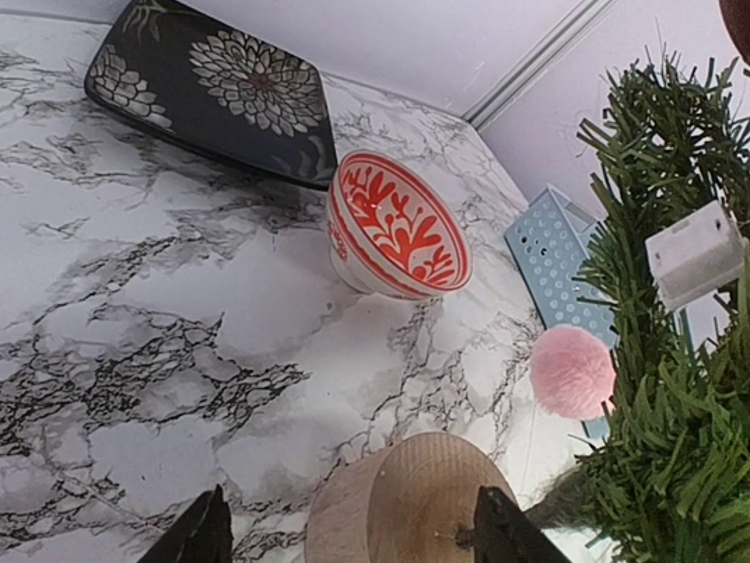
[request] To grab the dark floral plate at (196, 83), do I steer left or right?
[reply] left
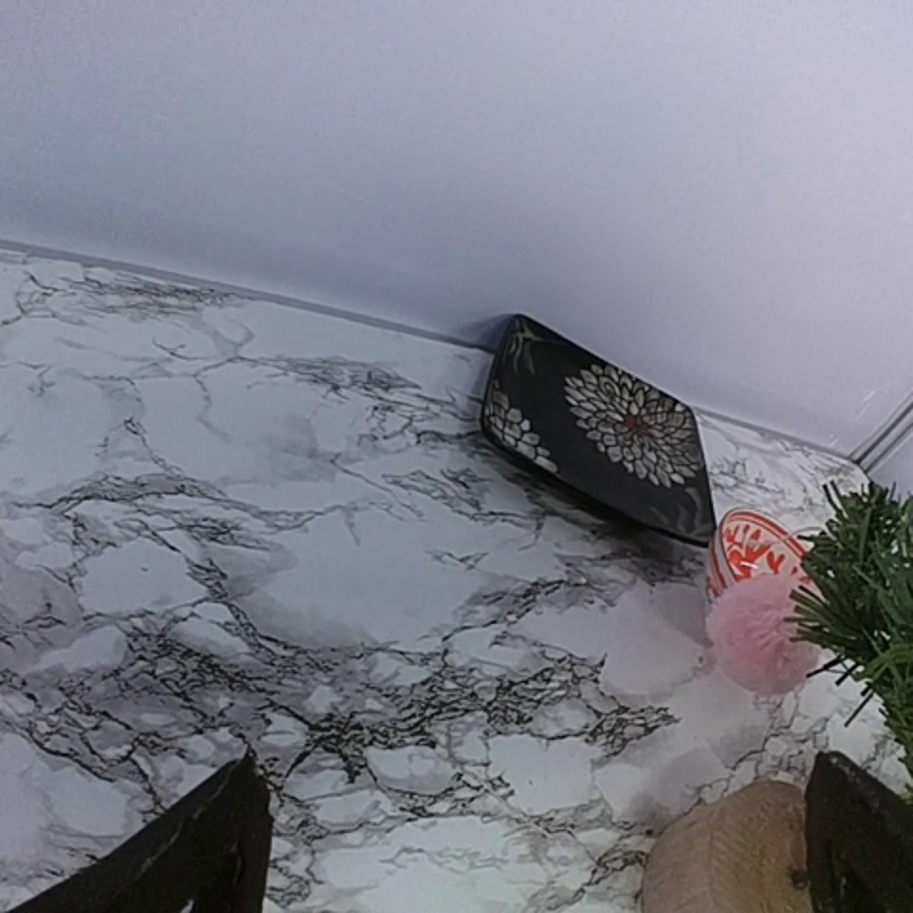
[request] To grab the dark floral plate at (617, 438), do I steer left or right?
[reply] right
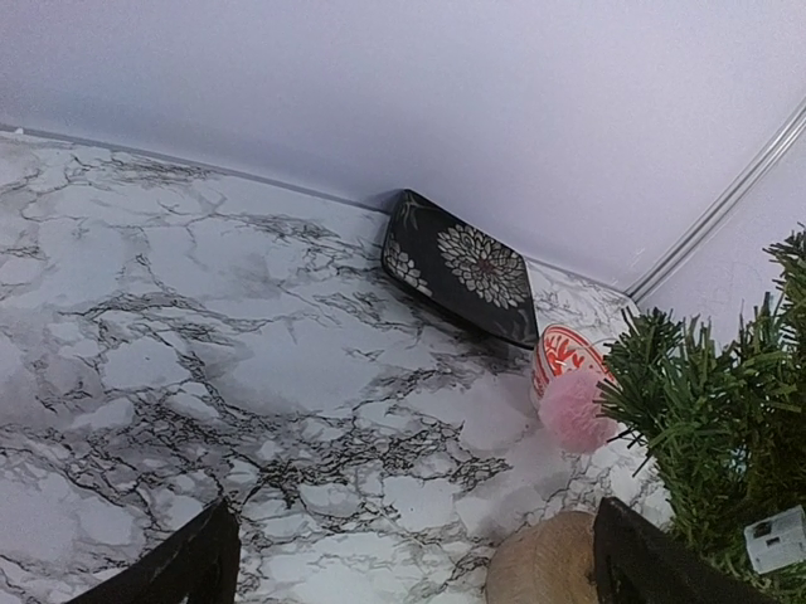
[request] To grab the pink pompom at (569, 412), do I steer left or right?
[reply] right
